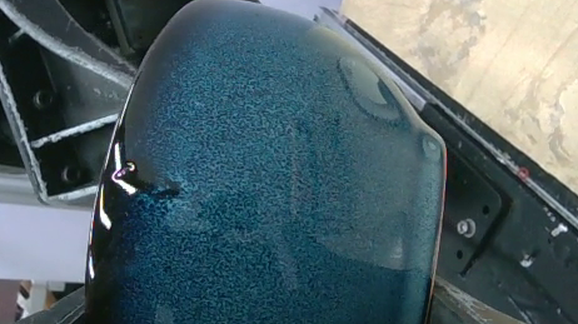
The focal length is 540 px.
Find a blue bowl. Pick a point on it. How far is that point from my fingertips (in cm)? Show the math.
Where the fingertips would meet: pixel (271, 280), depth ≈ 14.6 cm
Blue bowl: pixel (264, 238), depth ≈ 10.3 cm
Ahead = object depth − fingertip depth = 10.3 − 14.6 = -4.3 cm
Right of the fingertips ≈ -0.1 cm
Down from the fingertips ≈ -1.9 cm
Distance = √(ahead² + right² + down²) = √((-4.3)² + (-0.1)² + (-1.9)²) = 4.7 cm
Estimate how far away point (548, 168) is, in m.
0.35
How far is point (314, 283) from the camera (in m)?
0.10
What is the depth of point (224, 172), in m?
0.10
